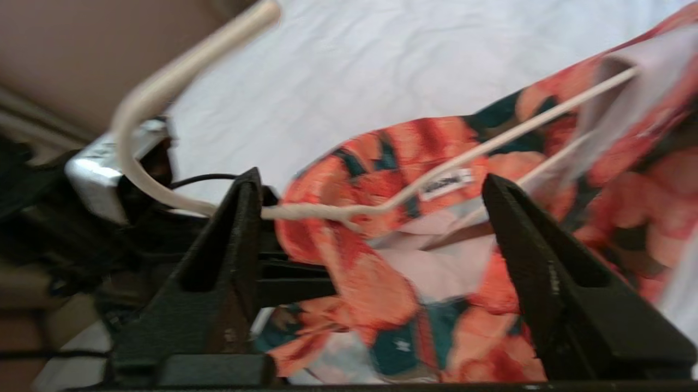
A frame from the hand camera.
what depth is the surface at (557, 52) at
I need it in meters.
0.540 m
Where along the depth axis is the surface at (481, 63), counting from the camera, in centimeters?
57.9 cm
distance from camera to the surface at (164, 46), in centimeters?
135.9 cm
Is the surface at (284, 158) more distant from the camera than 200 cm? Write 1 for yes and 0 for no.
0
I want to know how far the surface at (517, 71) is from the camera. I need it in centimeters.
55.3 cm
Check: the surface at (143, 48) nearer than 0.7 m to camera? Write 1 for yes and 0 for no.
0
